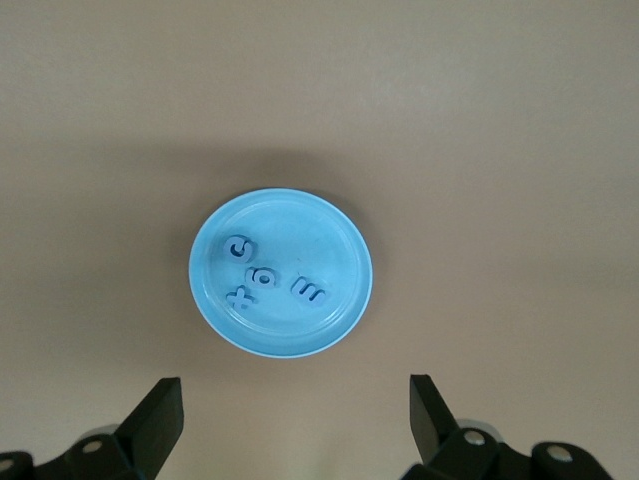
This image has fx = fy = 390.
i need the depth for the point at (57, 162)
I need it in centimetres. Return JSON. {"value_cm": 41}
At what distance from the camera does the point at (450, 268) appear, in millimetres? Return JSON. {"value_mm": 435}
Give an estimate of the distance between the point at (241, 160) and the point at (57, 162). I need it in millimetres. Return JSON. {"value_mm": 196}
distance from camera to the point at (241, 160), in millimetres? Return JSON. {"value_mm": 404}
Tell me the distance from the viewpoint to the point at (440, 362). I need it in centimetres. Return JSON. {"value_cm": 47}
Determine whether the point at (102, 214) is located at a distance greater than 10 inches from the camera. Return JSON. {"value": true}
